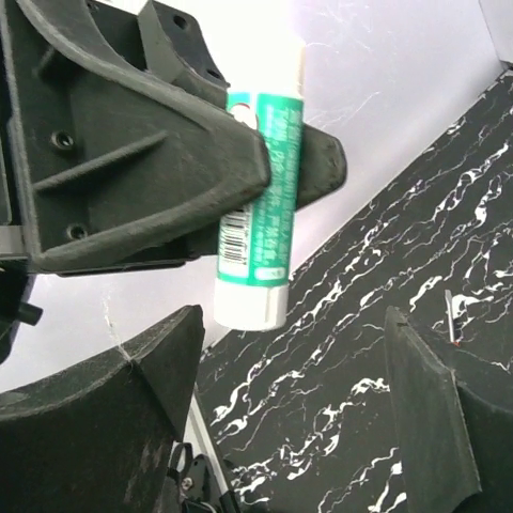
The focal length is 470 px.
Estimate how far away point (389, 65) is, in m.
0.704
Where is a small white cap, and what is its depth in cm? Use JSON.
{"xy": [249, 307], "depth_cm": 11.5}
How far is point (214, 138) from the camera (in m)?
0.109
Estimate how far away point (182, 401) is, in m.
0.119
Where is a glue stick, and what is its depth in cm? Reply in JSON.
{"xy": [265, 102], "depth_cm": 11.2}
